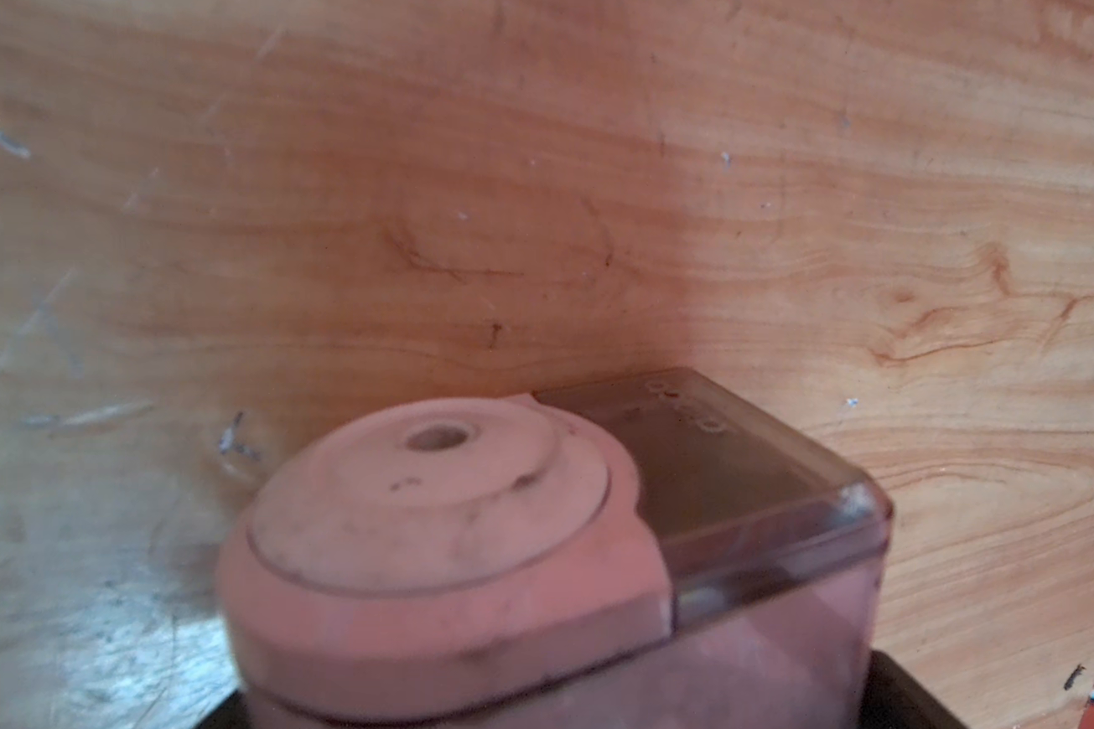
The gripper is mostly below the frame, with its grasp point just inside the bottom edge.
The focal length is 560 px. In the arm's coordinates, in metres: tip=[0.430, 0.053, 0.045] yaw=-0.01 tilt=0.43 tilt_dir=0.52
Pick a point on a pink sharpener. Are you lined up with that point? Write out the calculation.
Pink sharpener: pixel (485, 554)
Where the gripper would land: (582, 688)
Error right in the picture ≈ -0.018 m
Error up in the picture ≈ 0.039 m
Picture right, in the arm's axes = (cos(yaw), sin(yaw)) = (cos(-0.01), sin(-0.01)) = (1.000, -0.010)
Picture up, in the arm's axes = (-sin(yaw), cos(yaw)) = (0.010, 1.000)
Move = error right * picture right + error up * picture up = -0.018 * (1.000, -0.010) + 0.039 * (0.010, 1.000) = (-0.018, 0.039) m
New position = tip + move = (0.430, 0.053) + (-0.018, 0.039) = (0.412, 0.092) m
Length of the move = sqrt((-0.018)^2 + 0.039^2) = 0.043 m
Lined up (within 0.02 m)? 0.043 >= 0.02, so no
